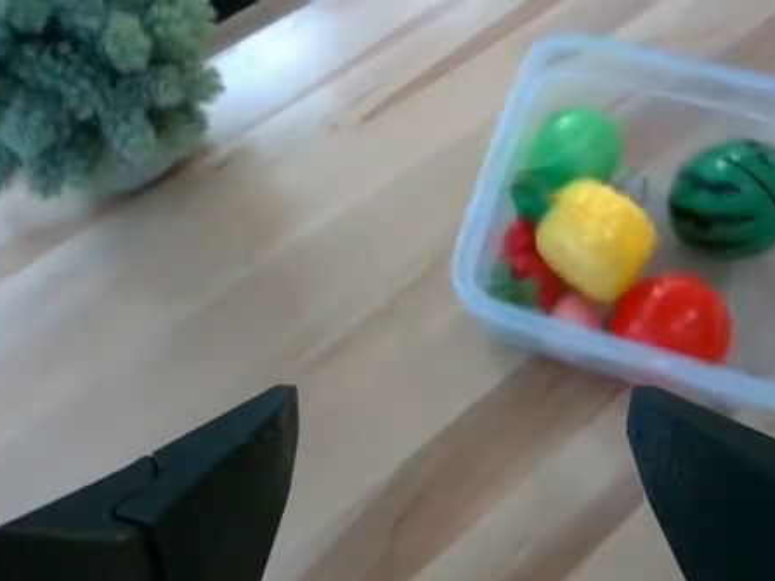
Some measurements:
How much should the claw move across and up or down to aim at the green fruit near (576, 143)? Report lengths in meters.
right 0.066; up 0.041
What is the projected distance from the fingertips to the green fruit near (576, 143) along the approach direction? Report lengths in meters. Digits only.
0.205
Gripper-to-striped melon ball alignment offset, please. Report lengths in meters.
right 0.139; up 0.028
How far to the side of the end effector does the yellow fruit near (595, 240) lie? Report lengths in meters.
right 0.068
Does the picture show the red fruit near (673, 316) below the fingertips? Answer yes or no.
no
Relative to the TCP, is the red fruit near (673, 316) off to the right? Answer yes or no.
yes
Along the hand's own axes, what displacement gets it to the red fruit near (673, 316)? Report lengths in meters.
right 0.102; down 0.032; forward 0.144
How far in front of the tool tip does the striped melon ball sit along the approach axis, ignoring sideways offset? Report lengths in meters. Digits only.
0.183
